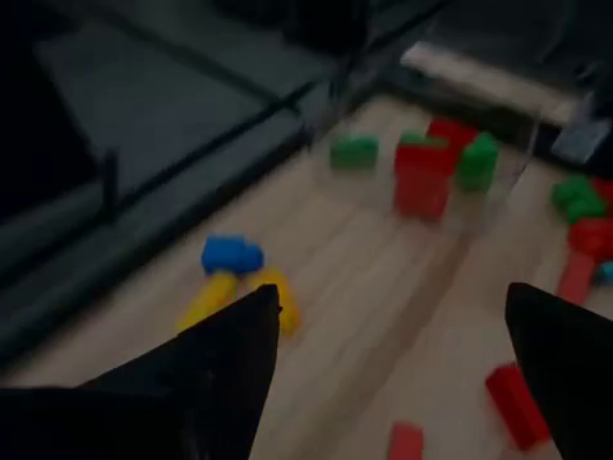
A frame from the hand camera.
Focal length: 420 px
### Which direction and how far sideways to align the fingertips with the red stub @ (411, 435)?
About 2.9 cm right.

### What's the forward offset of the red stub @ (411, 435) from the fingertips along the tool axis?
15.9 cm forward.

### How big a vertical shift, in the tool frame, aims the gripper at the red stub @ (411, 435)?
20.9 cm down in the tool frame.

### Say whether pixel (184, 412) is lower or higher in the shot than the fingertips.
In the shot, pixel (184, 412) appears lower than the fingertips.

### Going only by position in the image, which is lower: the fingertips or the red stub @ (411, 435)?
In the image, the red stub @ (411, 435) appears lower than the fingertips.

